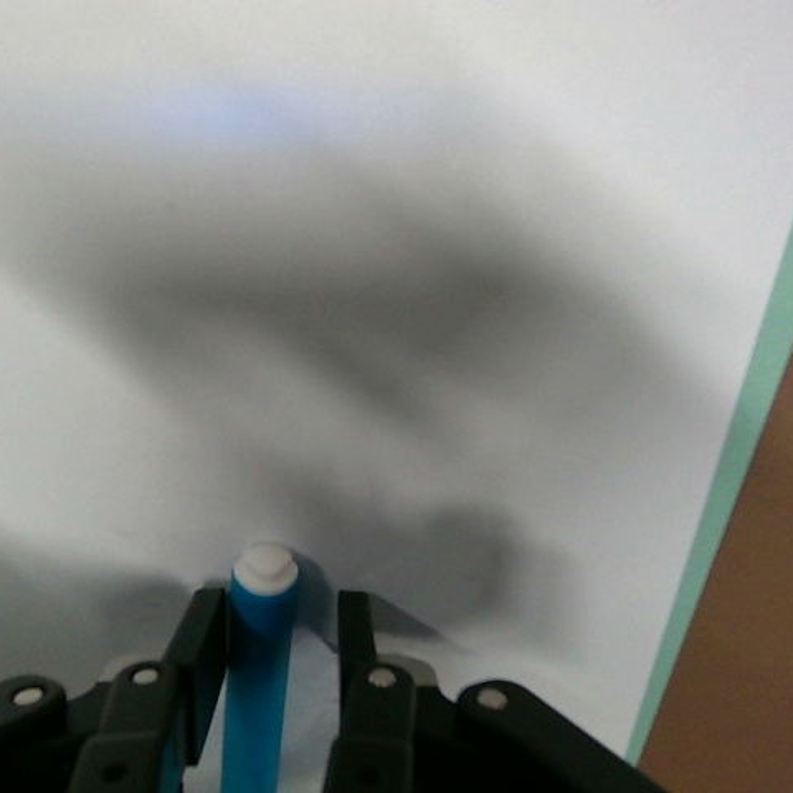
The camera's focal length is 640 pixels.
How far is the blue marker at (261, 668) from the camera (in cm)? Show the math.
True span ~ 1.4 cm
Edge pixels: (230, 667), (287, 670)
Span in pixels = sqrt((287 - 230)**2 + (670 - 667)**2) = 57 px
Depth = focal length * true span / span in pixels = 640 * 1.4 / 57 = 15.7 cm
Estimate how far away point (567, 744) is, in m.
0.098
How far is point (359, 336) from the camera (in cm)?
14.0
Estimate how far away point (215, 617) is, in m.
0.147
